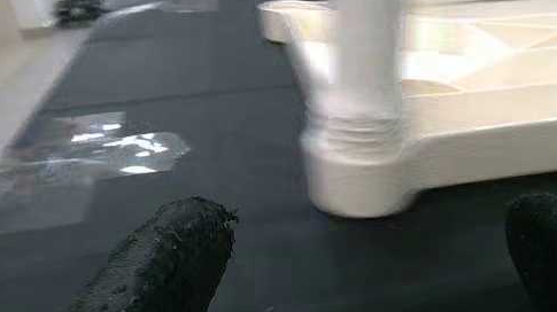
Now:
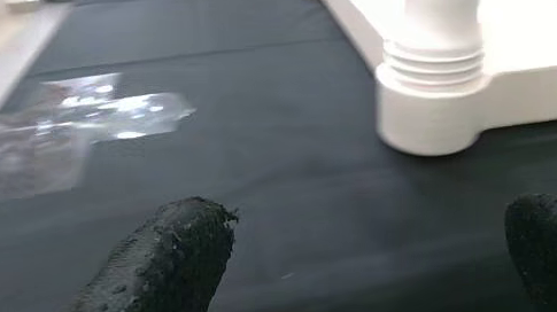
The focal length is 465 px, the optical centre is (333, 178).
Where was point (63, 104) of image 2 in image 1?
[73, 141]
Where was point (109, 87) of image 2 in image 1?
[115, 125]
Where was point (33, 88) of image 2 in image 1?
[46, 124]
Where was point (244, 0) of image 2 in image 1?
[244, 41]
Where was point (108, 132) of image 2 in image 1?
[112, 169]
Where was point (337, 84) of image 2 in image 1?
hidden
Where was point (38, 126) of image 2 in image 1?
[48, 161]
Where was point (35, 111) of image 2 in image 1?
[46, 147]
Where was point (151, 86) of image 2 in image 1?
[153, 125]
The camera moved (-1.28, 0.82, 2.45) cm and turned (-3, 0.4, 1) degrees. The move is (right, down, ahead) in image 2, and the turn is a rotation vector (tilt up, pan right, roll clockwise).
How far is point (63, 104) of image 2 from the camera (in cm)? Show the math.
Match in image 1: (73, 141)
Lens distortion: small
Without the rotation = (73, 141) rotated by (3, -0.4, -1) degrees = (66, 121)
Parallax in y = 121 - 104 = 17 px
Pixels from centre = 121 - 178 = -57 px
Depth = (focal length · move down - pixels from centre · move ahead) / parallax = (465 · 0.82 - (-57) · 2.45) / 17 = (381.3 - (-139.65)) / 17 = 520.95 / 17 = 30.6 cm
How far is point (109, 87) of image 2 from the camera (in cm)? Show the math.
Match in image 1: (115, 125)
Lens distortion: small
Without the rotation = (115, 125) rotated by (3, -0.4, -1) degrees = (108, 104)
Parallax in y = 104 - 87 = 17 px
Pixels from centre = 104 - 178 = -74 px
Depth = (focal length · move down - pixels from centre · move ahead) / parallax = (465 · 0.82 - (-74) · 2.45) / 17 = (381.3 - (-181.3)) / 17 = 562.6 / 17 = 33.1 cm
